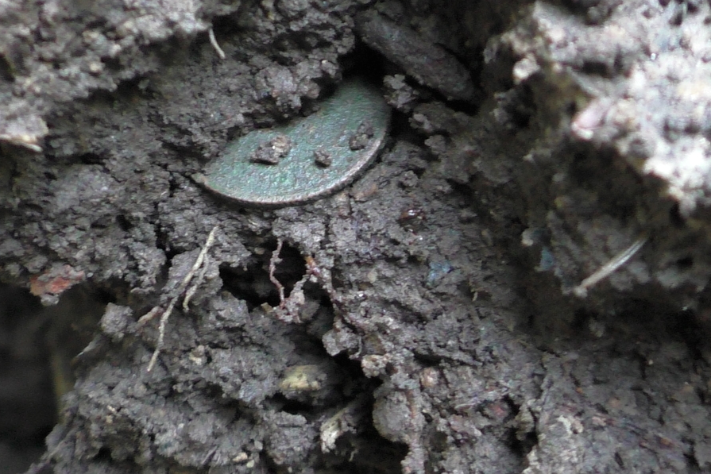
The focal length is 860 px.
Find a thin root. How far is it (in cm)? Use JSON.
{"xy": [179, 298], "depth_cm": 10.3}
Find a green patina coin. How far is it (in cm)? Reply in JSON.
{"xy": [303, 152], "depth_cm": 10.3}
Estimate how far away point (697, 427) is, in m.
0.092
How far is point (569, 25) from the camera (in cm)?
8.0
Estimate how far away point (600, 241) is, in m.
0.084
